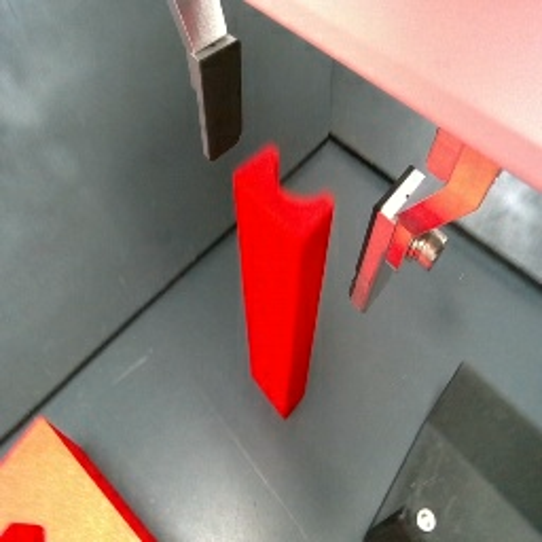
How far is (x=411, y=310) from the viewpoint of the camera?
0.283 m

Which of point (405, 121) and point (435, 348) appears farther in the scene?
point (405, 121)

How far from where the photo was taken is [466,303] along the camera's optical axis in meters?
0.285

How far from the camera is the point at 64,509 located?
174 millimetres

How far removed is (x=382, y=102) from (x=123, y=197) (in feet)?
0.882

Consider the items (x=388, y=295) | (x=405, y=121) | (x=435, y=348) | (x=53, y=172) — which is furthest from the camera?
(x=405, y=121)

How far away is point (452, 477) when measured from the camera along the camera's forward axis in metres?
0.217

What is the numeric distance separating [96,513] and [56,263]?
0.142 m

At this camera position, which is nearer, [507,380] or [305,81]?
[507,380]

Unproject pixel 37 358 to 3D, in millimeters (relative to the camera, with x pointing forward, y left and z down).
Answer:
(243, 168, 48)

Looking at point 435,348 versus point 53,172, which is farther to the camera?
point 435,348

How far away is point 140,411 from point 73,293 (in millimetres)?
86

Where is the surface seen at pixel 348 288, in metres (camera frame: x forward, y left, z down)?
(0.295, -0.074, 0.011)

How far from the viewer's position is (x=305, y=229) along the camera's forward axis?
12.5 centimetres

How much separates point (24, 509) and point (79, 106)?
0.670 ft

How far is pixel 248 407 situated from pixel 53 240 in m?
0.173

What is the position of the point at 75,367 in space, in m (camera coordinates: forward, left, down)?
(0.256, 0.148, 0.055)

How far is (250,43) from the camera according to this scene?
1.059ft

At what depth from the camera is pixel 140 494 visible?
22.2 centimetres

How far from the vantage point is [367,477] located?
0.225 metres

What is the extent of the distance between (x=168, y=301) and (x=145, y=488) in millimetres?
113

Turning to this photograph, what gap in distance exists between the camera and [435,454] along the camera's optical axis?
22.4cm

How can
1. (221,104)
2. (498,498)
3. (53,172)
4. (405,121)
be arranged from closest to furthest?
(221,104) → (498,498) → (53,172) → (405,121)
